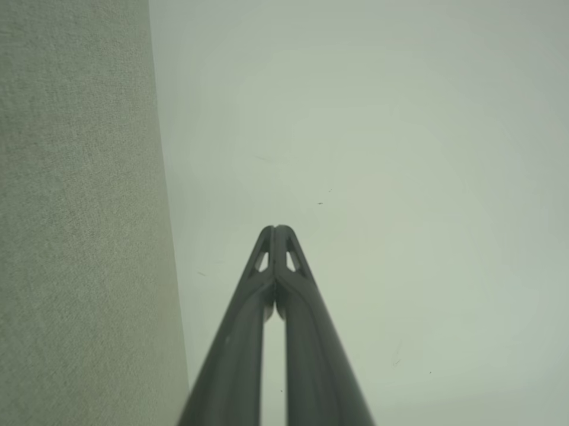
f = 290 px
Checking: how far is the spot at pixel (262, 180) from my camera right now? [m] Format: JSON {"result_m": 0.542}
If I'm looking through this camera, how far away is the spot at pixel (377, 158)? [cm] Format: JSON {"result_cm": 52.5}
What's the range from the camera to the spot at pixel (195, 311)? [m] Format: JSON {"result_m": 0.681}
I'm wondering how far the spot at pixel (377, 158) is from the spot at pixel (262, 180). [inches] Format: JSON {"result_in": 8.3}
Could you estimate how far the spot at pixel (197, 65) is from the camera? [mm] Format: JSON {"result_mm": 458}
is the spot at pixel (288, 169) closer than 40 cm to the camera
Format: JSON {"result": false}
